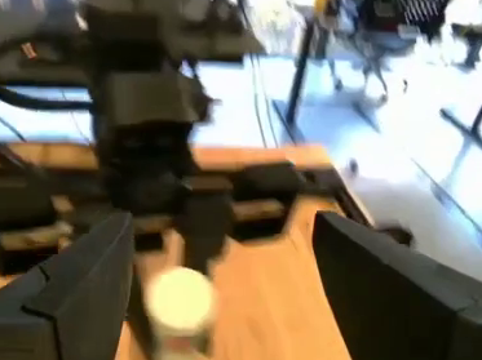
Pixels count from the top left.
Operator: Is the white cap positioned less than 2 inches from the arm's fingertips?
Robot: no
